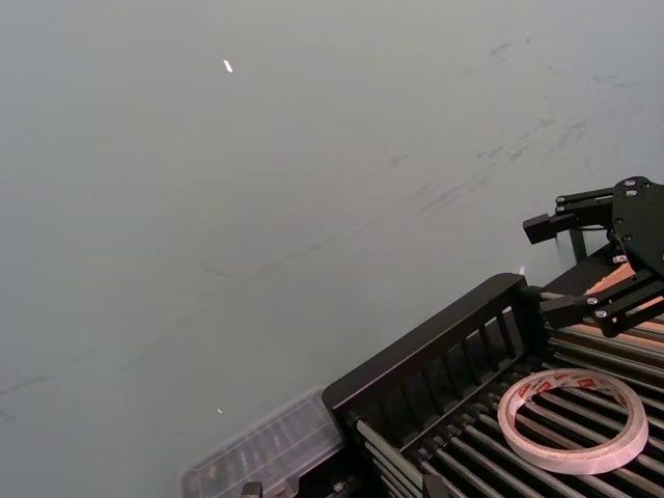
How far does the camera sit from pixel x=245, y=78?
40.5 centimeters
I want to know how far pixel x=48, y=249 is from the camera.
38.5 centimeters
How much distance separates the camera from pixel x=249, y=324?
46.7 centimeters
Determine whether pixel x=137, y=83 is located at a distance greater than 20 centimeters from the camera.
Yes
What distance separates pixel x=67, y=351 from the camera?
40.9 centimeters
How far away does pixel x=308, y=419 sit from the point where this was shot?
46.9 centimeters
I need to know: is pixel x=358, y=284 over 30 centimeters from the camera?
Yes
Quick check: how far is pixel x=137, y=83 from pixel x=308, y=419?
39.0 centimeters
